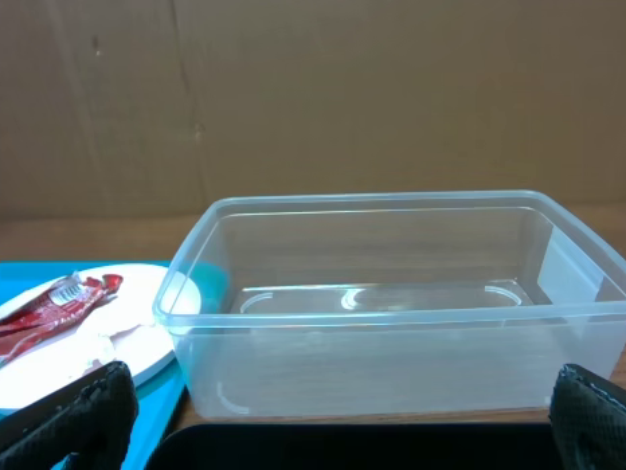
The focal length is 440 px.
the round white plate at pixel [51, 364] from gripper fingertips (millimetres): 351
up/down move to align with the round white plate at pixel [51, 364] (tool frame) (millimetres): 174 down
